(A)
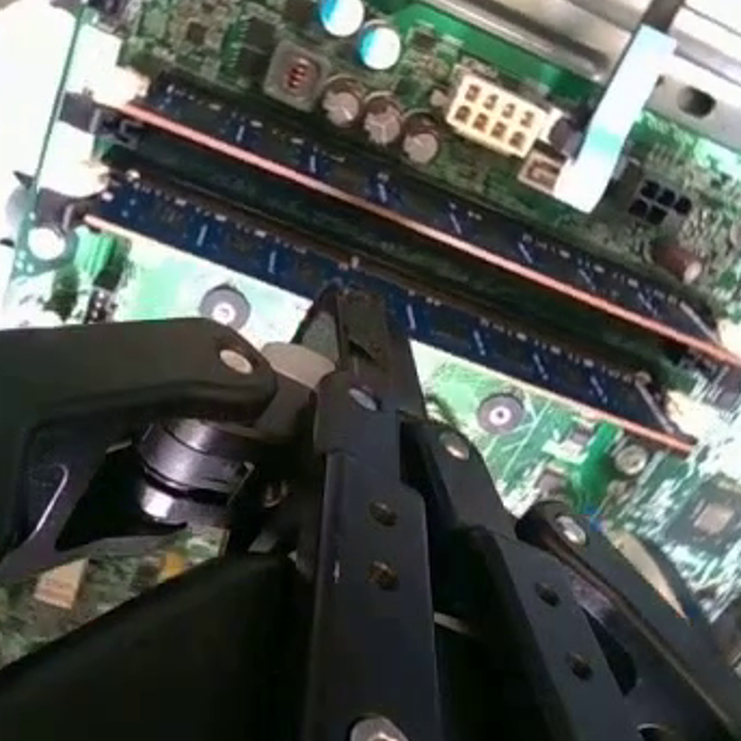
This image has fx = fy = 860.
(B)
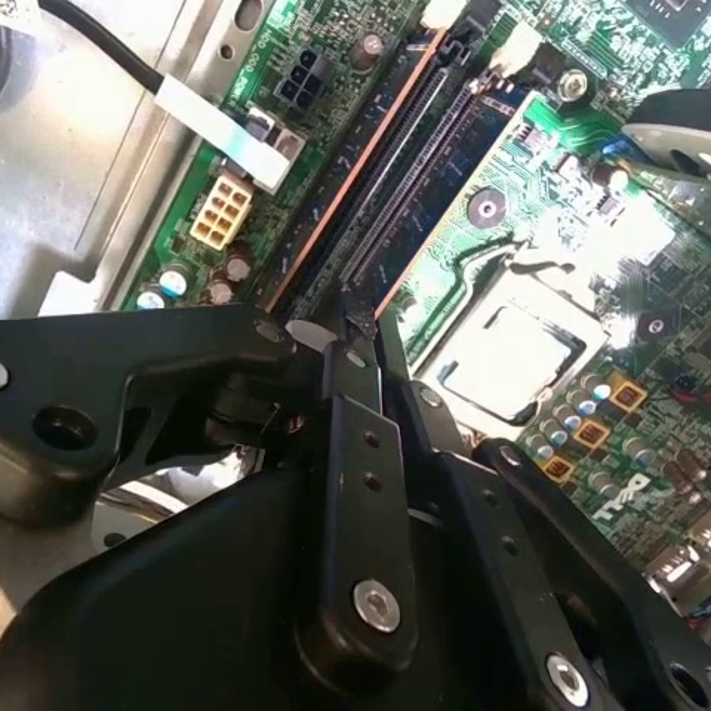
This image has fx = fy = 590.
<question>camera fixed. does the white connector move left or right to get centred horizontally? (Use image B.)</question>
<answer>right</answer>
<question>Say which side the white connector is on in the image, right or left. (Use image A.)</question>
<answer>right</answer>
